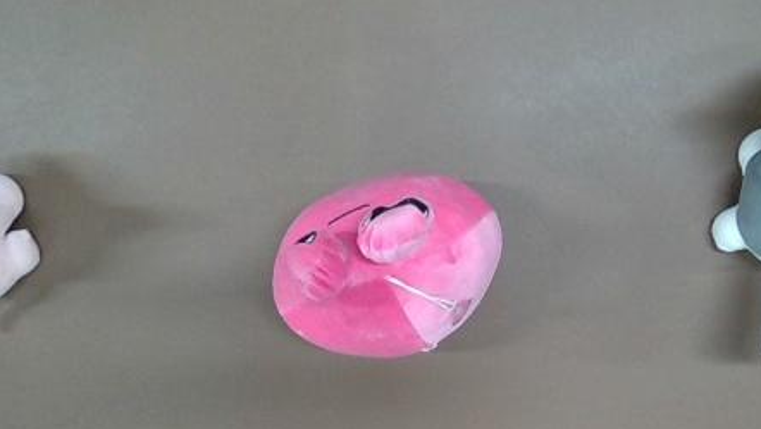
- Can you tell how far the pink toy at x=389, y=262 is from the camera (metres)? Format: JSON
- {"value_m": 0.442}
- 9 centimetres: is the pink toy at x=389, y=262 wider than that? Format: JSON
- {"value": true}
